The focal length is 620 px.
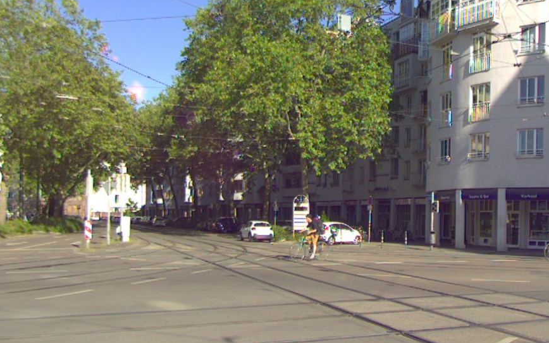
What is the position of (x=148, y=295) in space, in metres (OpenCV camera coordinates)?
(-2.74, 2.63, 13.78)

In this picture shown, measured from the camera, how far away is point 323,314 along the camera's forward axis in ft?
36.3

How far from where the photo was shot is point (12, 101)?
49.6 meters

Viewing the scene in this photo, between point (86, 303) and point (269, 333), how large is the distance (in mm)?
4967

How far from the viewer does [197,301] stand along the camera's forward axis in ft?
41.6

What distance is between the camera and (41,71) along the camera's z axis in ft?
143

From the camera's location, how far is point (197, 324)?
10.3 m

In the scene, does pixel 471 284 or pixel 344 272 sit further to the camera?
pixel 344 272

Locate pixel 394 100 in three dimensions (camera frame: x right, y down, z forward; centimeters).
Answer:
(915, -513, 4708)

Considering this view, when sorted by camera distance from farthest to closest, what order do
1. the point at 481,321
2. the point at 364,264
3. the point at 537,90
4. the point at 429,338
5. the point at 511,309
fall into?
the point at 537,90, the point at 364,264, the point at 511,309, the point at 481,321, the point at 429,338

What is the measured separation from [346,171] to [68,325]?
5489 centimetres

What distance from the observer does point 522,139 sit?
34.0 metres

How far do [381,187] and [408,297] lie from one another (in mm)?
44926

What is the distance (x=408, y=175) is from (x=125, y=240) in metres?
25.7

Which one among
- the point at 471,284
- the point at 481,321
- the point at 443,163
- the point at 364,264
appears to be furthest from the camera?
the point at 443,163

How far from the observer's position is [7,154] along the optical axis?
46852mm

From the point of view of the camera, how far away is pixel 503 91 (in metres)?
34.4

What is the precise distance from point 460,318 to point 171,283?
7868 millimetres

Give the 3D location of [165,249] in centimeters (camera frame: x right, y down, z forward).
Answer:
(-501, 351, 2915)

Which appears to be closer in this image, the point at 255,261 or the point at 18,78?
the point at 255,261

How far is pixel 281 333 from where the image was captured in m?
9.35

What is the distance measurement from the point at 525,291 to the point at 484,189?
73.3 feet
